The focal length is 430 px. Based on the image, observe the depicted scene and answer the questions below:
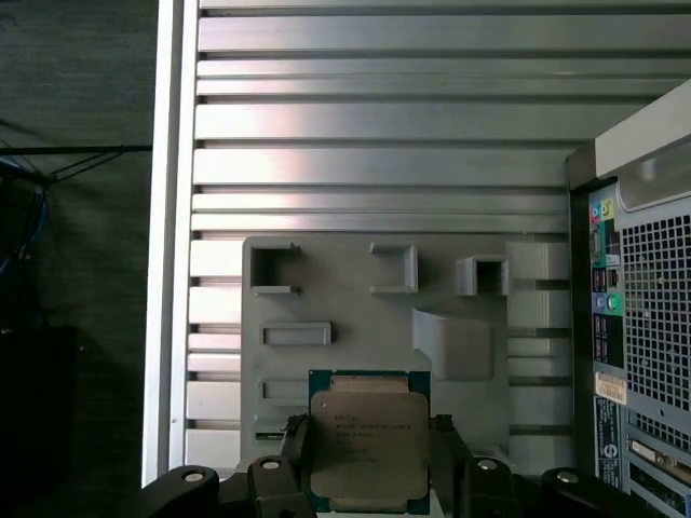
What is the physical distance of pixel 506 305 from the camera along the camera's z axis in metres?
0.353

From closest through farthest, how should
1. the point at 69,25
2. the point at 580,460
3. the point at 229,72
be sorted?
1. the point at 580,460
2. the point at 229,72
3. the point at 69,25

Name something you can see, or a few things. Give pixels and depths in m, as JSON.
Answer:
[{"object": "cpu", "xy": [369, 437], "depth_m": 0.152}, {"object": "grey holder plate", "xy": [356, 292], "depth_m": 0.353}]

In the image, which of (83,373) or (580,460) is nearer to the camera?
(580,460)

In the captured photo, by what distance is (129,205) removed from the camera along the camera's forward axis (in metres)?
1.247

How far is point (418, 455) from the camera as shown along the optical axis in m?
0.151

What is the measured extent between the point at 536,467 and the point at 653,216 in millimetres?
215

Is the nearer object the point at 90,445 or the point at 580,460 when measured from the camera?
the point at 580,460

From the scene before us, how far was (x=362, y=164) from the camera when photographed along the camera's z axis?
1.202 feet

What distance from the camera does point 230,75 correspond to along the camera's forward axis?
376 millimetres

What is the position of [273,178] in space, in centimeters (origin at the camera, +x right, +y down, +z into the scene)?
(-6.0, -7.3, 36.8)

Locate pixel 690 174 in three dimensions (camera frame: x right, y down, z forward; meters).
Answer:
(0.196, -0.050, 0.240)

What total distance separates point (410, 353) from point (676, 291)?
0.182 meters

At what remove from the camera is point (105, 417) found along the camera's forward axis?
1195mm

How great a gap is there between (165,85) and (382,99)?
0.192 meters

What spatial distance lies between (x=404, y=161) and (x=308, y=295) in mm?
140

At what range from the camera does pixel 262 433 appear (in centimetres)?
32.5

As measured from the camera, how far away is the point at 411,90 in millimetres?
369
